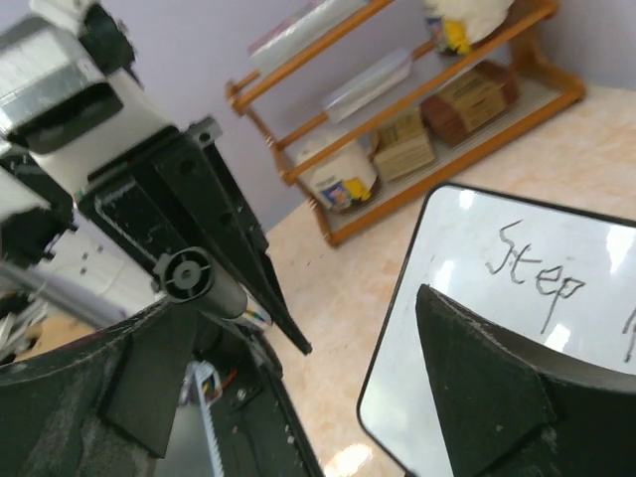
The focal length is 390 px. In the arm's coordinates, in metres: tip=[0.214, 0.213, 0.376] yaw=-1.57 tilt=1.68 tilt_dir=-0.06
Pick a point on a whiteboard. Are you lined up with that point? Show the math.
Whiteboard: at (544, 270)
Spot straight below the gripper: below the picture
Error right in the picture ≈ 0.108 m
Error up in the picture ≈ 0.114 m
Picture right, in the arm's axes = (cos(yaw), sin(yaw)) = (cos(-1.57), sin(-1.57)) = (0.001, -1.000)
Picture up, in the arm's axes = (-sin(yaw), cos(yaw)) = (1.000, 0.001)
Move = error right * picture right + error up * picture up = 0.108 * (0.001, -1.000) + 0.114 * (1.000, 0.001) = (0.114, -0.108) m
Goal = tip + move = (0.214, 0.213) + (0.114, -0.108) = (0.328, 0.105) m
Length of the move = sqrt(0.114^2 + (-0.108)^2) = 0.157 m
Lined up (within 0.02 m)? 0.157 >= 0.02, so no
